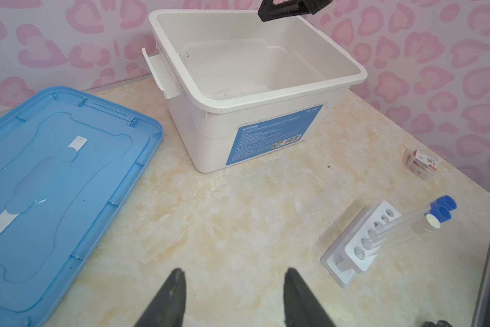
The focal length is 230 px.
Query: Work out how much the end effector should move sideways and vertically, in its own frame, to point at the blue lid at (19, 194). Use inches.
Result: 11.6in left and 4.2in down
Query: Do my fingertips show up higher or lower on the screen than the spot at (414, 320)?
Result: Higher
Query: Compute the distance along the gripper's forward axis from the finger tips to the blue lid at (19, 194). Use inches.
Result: Around 8.0in
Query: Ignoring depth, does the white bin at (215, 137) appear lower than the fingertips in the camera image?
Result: Nope
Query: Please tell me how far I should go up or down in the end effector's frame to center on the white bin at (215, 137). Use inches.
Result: 1.7in down
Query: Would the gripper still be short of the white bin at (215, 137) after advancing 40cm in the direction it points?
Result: Nope
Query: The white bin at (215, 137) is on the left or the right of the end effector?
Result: Left
